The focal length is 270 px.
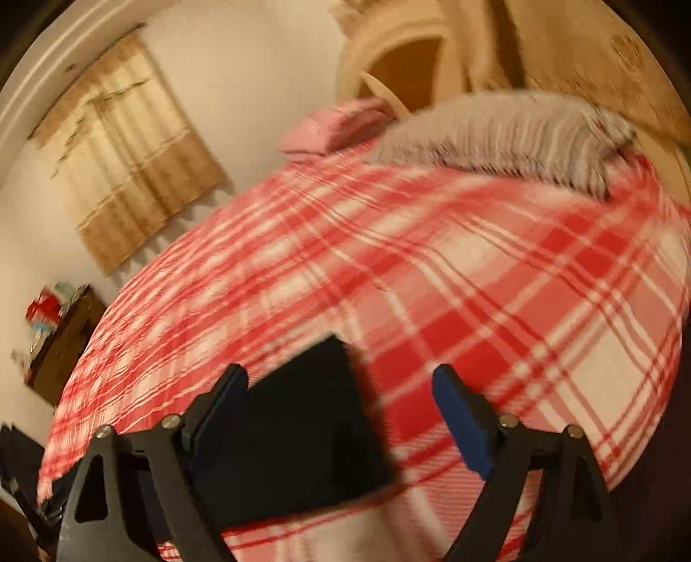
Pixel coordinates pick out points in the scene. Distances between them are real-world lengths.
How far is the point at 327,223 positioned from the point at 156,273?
2.946 ft

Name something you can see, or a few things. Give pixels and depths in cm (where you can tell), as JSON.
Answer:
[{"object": "grey pillow", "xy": [497, 138], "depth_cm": 32.2}, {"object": "pink pillow", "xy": [333, 125], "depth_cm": 92.7}, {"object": "pants", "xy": [302, 414]}]

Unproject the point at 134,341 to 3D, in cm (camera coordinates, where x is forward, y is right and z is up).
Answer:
(55.1, -54.3, -12.2)

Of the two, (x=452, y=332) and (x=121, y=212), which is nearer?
(x=452, y=332)

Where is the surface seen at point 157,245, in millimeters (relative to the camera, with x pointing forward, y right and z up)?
(2095, -1715, 482)

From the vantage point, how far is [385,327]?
8.21 inches

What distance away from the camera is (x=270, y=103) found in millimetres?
1789

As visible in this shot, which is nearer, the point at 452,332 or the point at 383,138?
the point at 452,332

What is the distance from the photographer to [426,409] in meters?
0.138

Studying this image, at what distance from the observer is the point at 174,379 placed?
34.5cm

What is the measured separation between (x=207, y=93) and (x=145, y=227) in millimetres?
1316

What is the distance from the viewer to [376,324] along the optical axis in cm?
21.7

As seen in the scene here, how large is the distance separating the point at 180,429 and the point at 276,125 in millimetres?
2440

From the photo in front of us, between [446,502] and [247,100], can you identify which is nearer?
[446,502]

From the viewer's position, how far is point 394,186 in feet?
1.603

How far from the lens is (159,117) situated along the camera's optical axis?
148.4 centimetres

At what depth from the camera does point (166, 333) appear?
472mm

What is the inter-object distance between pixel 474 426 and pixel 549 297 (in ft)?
0.419
